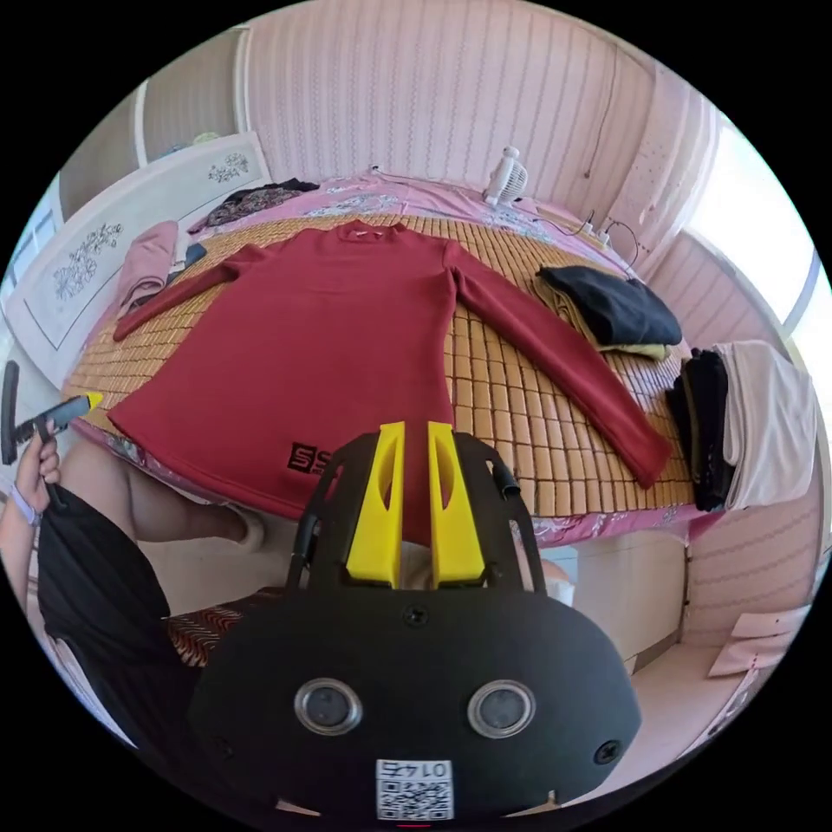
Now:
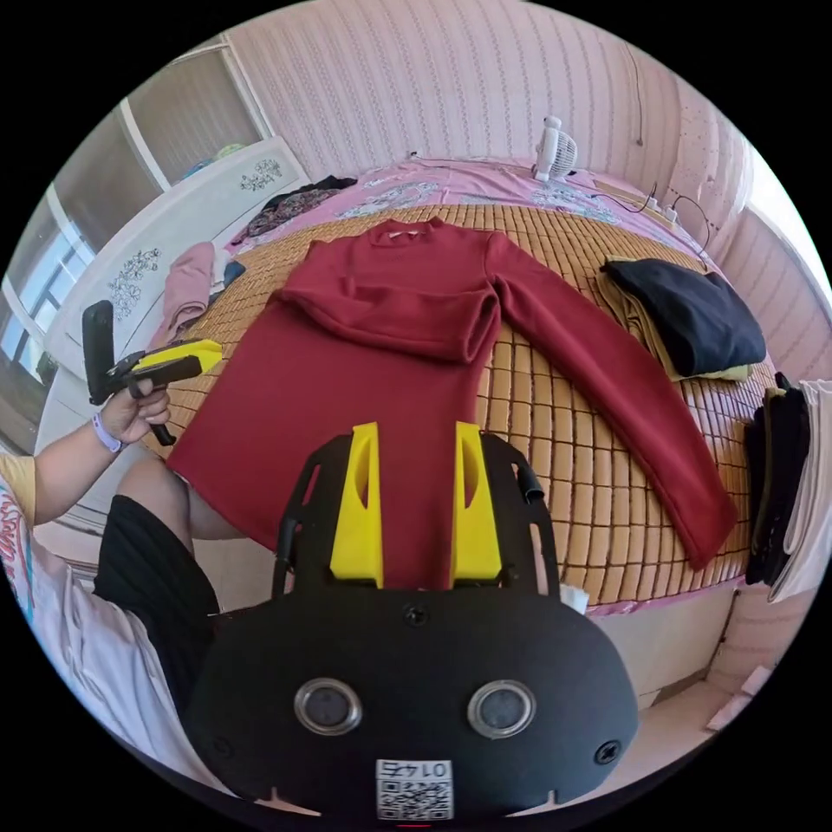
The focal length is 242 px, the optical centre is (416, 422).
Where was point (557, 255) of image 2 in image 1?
[500, 262]
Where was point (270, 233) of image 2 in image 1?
[231, 224]
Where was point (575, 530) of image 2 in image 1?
[538, 452]
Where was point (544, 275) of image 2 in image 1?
[491, 274]
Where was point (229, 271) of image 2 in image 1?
[191, 252]
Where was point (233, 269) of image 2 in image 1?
[195, 251]
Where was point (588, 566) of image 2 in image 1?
[553, 480]
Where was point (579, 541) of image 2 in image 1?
[542, 460]
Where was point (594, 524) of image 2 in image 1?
[552, 447]
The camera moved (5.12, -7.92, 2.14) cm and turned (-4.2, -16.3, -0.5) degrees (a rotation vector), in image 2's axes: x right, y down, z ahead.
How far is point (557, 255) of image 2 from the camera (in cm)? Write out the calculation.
In image 1: (500, 262)
Lens distortion: too large to triangulate
Depth by eye ≈ 33.3 cm
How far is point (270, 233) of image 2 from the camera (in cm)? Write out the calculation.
In image 1: (231, 224)
Lens distortion: too large to triangulate
Depth by eye ≈ 70.4 cm
